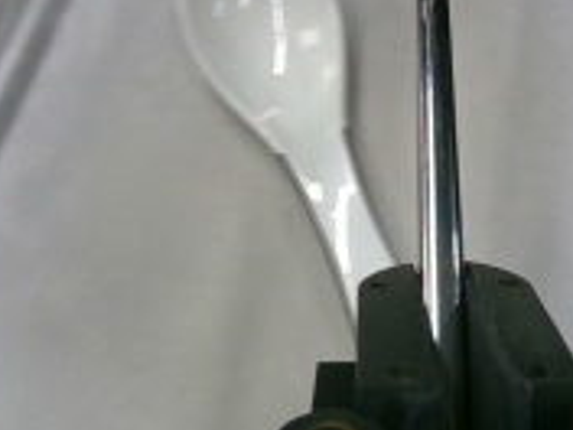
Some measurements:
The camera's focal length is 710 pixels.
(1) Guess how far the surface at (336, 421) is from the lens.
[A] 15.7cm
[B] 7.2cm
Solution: B
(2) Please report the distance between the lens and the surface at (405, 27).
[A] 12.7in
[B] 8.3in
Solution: B
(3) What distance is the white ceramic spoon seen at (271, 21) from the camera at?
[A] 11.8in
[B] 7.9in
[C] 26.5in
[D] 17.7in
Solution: B
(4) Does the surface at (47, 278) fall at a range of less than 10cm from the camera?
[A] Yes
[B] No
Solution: B
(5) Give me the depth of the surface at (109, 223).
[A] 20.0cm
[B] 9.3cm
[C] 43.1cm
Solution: A
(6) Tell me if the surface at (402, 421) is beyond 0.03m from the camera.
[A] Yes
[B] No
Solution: A
